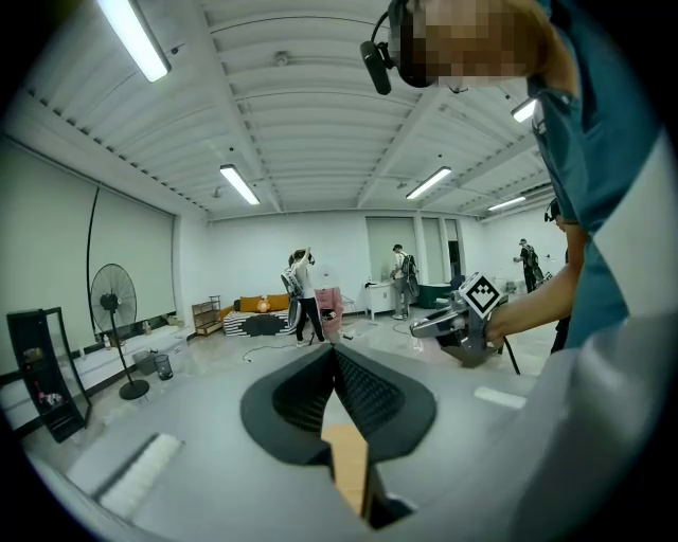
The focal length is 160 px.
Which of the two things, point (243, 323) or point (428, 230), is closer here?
point (243, 323)

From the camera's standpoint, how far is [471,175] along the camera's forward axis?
7.906 feet

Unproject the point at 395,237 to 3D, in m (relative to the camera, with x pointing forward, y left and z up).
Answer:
(4.349, -1.654, 0.915)

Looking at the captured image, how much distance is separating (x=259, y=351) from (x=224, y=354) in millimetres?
585

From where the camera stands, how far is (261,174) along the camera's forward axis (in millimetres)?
2066

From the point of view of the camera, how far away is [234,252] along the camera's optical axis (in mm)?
3520

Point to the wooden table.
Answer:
(348, 471)

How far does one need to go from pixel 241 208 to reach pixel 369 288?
3.657 m

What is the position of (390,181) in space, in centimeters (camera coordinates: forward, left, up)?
(299.3, -110.0, 184.2)

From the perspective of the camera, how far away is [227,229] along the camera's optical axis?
3.503m

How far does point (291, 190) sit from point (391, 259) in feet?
10.045

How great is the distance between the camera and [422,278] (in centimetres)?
438.2

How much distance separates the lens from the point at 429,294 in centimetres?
375.4

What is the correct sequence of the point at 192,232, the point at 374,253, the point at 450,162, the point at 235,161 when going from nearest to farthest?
the point at 235,161 → the point at 450,162 → the point at 192,232 → the point at 374,253

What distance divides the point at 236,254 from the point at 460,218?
7064mm

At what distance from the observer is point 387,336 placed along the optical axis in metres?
2.563

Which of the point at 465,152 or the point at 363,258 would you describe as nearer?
the point at 465,152

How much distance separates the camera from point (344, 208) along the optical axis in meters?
3.811
